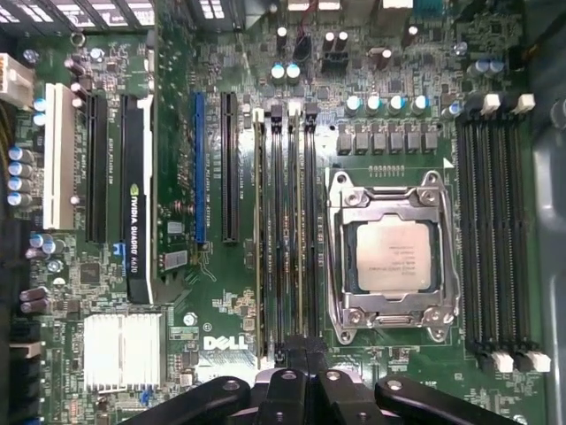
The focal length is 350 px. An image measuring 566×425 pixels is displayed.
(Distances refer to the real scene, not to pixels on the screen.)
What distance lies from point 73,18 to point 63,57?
26mm

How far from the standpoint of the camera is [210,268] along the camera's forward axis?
0.212 meters

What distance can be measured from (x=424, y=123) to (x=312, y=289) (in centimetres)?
12.2

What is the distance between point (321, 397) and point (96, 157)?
0.187m

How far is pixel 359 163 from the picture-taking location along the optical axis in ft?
0.702

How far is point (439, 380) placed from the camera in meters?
0.207

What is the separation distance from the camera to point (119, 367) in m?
0.199

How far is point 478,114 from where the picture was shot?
0.202 metres

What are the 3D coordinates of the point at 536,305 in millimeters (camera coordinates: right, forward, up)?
(152, 207, -52)

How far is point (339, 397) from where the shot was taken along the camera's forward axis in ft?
0.325

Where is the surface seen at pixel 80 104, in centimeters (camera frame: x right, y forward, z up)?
(-12.0, 20.7, 6.7)

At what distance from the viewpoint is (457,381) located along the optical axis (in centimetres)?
20.6

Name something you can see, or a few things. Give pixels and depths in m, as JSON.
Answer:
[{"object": "similar stick", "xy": [258, 222], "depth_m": 0.206}]

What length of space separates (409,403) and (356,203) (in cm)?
12.4

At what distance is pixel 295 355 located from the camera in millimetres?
141
